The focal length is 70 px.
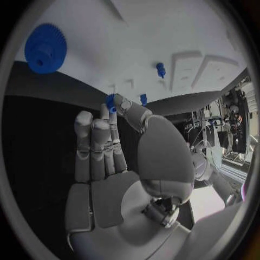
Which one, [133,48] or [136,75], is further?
[136,75]

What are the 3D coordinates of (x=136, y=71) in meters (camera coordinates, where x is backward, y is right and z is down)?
(-0.116, 0.015, -0.085)

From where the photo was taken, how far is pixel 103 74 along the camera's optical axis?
0.375 ft

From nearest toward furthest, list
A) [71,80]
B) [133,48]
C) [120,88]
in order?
[133,48]
[71,80]
[120,88]

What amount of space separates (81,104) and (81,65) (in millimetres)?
171

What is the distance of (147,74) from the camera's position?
4.98 inches

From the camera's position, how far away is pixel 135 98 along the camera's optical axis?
0.759 feet

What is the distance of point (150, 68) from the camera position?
111mm

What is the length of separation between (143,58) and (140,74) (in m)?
0.04

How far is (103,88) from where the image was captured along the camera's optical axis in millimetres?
155

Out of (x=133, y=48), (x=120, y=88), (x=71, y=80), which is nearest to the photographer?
(x=133, y=48)

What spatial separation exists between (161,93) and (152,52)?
142mm

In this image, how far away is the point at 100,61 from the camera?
87 millimetres

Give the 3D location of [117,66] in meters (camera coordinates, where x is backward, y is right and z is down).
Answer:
(-0.101, -0.017, -0.083)

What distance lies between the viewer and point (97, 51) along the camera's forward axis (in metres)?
0.07

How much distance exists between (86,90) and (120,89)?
8.9 centimetres

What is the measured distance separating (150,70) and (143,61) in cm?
2.5

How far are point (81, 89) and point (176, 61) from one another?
0.658ft

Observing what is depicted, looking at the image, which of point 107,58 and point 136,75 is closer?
point 107,58

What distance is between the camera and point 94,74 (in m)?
0.11

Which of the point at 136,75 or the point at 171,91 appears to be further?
the point at 171,91

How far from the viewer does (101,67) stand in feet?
0.32

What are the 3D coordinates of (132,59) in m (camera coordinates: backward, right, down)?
(-0.092, 0.006, -0.085)
